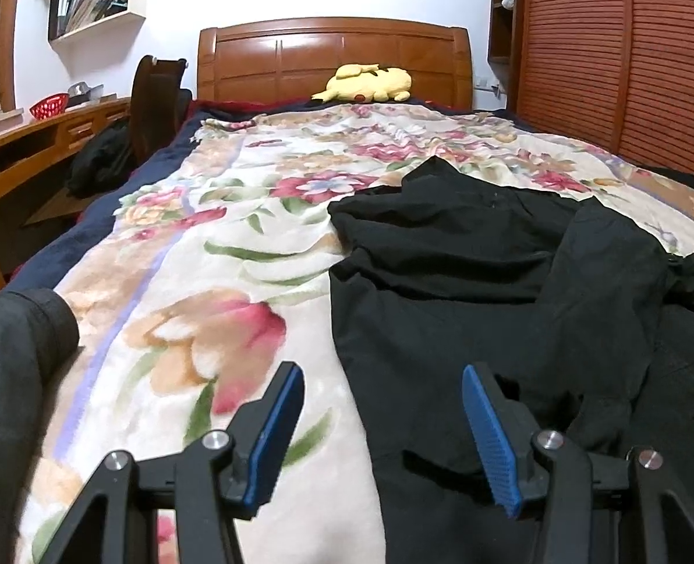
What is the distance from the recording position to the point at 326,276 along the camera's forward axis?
14.26 inches

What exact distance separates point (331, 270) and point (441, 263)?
101mm

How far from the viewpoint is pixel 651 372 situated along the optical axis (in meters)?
0.199

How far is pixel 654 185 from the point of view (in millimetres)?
589

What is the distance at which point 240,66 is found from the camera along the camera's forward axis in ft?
5.004

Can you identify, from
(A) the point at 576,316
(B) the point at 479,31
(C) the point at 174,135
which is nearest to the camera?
(A) the point at 576,316

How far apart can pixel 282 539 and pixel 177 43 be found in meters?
2.139

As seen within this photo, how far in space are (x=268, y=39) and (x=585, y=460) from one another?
6.525 ft

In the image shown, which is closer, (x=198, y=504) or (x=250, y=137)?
(x=198, y=504)

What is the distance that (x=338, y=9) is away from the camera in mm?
1515

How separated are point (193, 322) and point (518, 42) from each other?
6.038ft

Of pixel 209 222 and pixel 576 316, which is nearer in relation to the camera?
pixel 576 316

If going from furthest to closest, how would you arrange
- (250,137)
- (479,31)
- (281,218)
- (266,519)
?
(479,31), (250,137), (281,218), (266,519)

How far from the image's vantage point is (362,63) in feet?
5.221

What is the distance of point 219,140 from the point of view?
1.113 meters

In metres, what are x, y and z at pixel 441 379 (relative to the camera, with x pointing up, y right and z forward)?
(-0.067, 0.063, 0.231)

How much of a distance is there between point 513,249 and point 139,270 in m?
0.434

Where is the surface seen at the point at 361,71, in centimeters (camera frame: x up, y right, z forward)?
(100.8, 4.8, 150.1)

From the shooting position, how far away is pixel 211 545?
47mm

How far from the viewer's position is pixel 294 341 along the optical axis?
0.282 metres

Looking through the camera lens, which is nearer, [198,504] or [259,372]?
[198,504]

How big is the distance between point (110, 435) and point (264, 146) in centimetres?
94.9

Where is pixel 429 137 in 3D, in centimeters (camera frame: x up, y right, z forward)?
(46.2, 25.7, 105.4)
